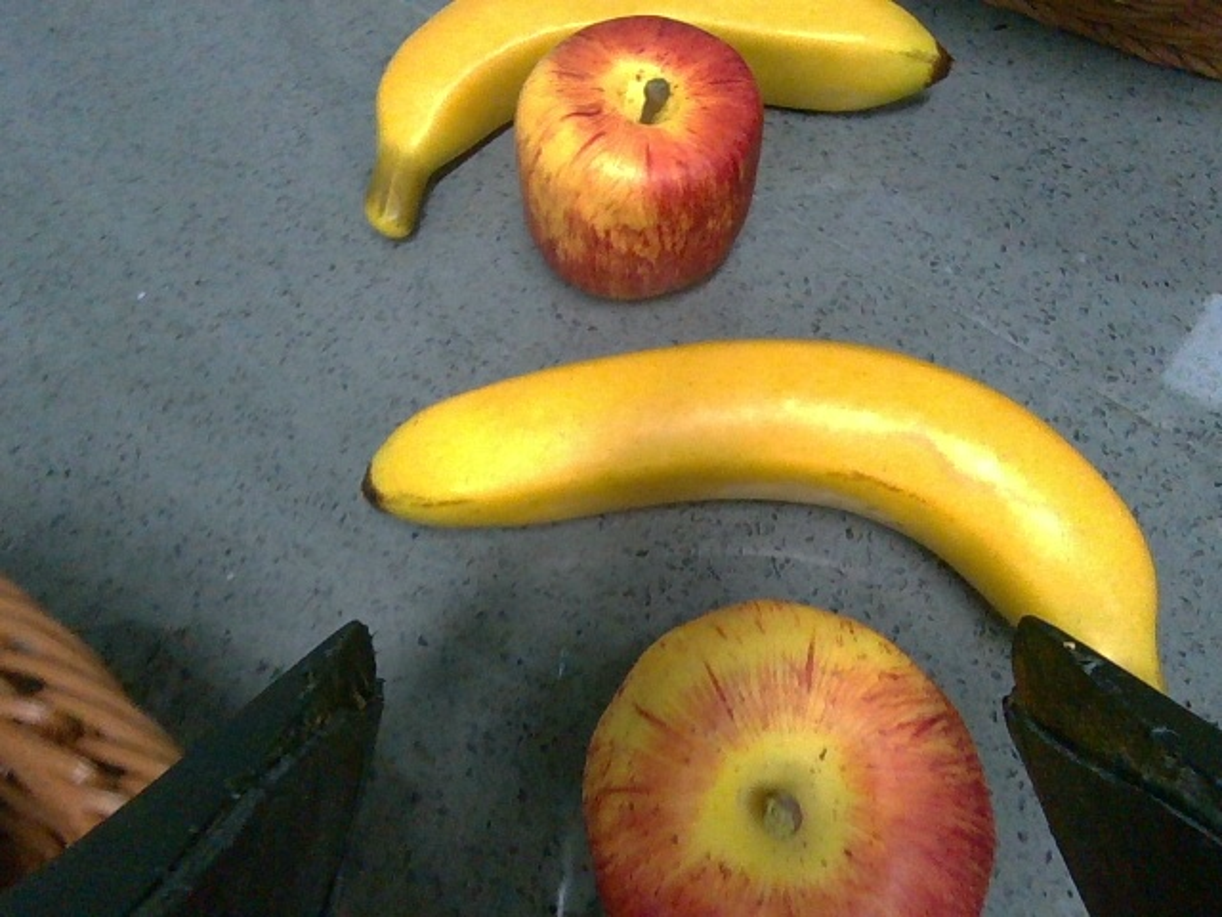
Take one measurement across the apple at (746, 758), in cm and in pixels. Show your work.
Actual size: about 6.4 cm
Edge pixels: (589, 758), (978, 758)
Size in the image = 978 - 589 = 389 px
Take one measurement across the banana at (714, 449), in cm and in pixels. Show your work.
Actual size: about 15.9 cm
Edge pixels: (461, 393), (1147, 547)
Size in the image = sqrt((1147 - 461)^2 + (547 - 393)^2) = 703 px
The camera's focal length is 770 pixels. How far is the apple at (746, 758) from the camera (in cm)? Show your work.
Distance = focal length * actual size / size in the image = 770 * 6.4 / 389 = 12.7 cm
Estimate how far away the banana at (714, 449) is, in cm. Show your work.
Distance = focal length * actual size / size in the image = 770 * 15.9 / 703 = 17.4 cm
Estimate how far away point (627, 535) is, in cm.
20.6
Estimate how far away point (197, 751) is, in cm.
7.4
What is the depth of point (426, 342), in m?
0.237
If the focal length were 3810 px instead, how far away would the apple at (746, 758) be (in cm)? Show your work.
Distance = focal length * actual size / size in the image = 3810 * 6.4 / 389 = 62.7 cm
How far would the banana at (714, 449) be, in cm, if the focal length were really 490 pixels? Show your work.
Distance = focal length * actual size / size in the image = 490 * 15.9 / 703 = 11.1 cm
